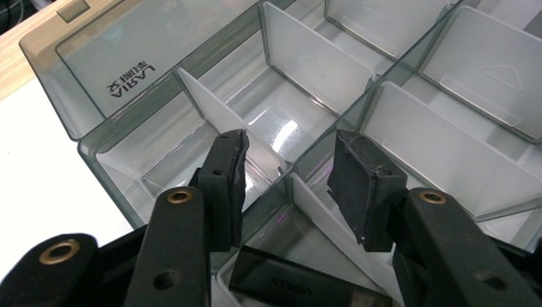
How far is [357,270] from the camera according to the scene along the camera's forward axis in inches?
4.51

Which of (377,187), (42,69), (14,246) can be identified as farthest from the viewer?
(42,69)

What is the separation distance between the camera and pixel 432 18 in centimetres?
12.1

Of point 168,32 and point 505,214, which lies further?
point 168,32

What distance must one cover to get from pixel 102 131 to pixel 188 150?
4.4cm

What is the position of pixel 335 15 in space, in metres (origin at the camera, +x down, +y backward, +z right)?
(-0.082, -0.164, 0.038)

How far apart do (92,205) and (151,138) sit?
44 mm

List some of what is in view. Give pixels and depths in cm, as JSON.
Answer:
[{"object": "small dark block", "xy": [301, 282], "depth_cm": 10.5}]

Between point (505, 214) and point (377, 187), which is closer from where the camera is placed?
point (377, 187)

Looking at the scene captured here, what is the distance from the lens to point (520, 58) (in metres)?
0.11

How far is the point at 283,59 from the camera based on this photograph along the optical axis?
14.5 cm

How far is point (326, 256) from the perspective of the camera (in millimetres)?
118

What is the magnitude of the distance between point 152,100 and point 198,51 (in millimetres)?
28

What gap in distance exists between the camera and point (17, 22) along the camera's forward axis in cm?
117.3

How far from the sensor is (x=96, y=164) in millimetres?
104

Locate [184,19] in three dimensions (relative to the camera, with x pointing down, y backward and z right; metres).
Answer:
(-0.089, -0.184, -0.058)

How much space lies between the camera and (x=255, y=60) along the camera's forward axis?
163 mm

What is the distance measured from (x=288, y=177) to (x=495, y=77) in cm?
10.7
